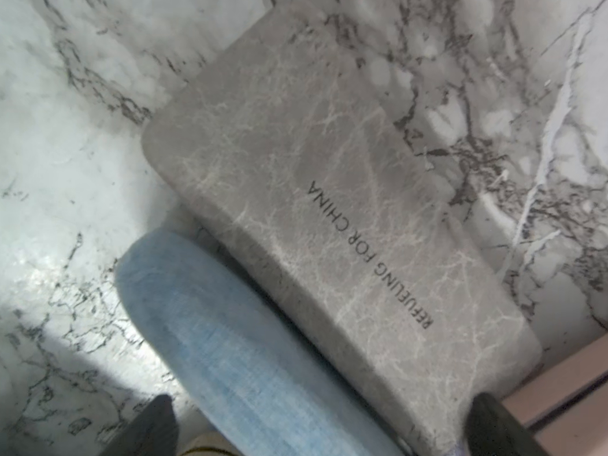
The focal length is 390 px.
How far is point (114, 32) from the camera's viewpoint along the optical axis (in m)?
0.130

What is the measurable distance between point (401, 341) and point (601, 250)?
4.84 inches

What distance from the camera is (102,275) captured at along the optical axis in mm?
152

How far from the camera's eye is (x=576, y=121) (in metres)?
0.168

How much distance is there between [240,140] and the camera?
0.114m

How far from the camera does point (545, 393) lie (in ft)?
0.509

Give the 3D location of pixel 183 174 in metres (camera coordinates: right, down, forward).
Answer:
(-0.035, -0.015, 0.115)

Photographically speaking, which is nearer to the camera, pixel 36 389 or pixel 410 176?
pixel 410 176

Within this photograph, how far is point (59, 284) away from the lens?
0.493 ft

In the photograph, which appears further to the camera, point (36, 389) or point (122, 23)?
point (36, 389)

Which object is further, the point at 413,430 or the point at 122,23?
the point at 413,430

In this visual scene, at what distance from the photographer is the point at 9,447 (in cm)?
16.4

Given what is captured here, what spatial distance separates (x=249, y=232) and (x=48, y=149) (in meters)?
0.079

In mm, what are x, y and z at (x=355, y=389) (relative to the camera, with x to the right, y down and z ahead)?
(19, 54, 145)

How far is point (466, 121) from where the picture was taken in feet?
0.522

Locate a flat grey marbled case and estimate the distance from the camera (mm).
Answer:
[336,232], 127 mm

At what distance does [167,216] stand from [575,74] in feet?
0.594

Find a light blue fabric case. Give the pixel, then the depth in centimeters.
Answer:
(257, 370), 10.8 centimeters

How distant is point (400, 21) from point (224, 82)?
3.09 inches
